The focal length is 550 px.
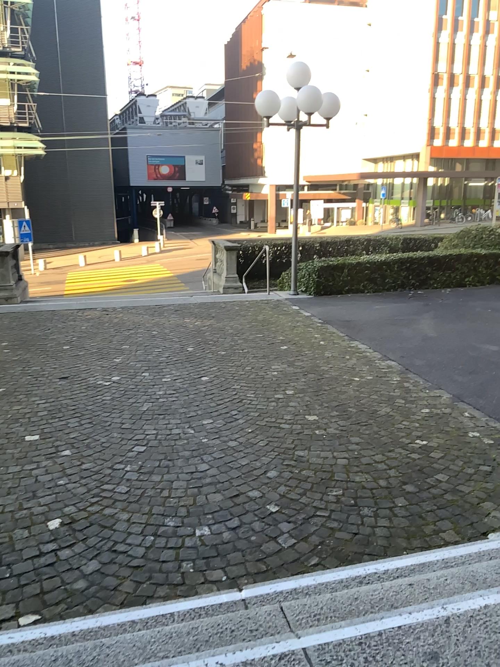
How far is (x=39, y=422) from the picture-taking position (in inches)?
187

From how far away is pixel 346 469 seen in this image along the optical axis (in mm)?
4020

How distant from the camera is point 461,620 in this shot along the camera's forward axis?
6.61ft

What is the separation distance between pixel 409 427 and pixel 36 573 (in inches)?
122

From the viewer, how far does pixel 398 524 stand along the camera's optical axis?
336cm

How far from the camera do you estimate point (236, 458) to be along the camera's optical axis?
418 centimetres

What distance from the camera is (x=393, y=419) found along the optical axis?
16.0 ft

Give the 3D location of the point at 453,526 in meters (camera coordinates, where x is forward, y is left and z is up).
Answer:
(3.30, -1.22, -1.19)

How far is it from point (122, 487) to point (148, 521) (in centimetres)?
45

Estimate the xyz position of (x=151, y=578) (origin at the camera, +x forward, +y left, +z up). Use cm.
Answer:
(286, 51, -130)

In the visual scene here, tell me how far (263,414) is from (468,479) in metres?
1.83

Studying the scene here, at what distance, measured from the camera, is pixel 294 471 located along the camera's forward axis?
157 inches

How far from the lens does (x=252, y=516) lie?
3443mm

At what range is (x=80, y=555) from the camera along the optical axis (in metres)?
3.03

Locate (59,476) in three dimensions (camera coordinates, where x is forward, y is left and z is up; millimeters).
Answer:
(3852, 1314, -1047)
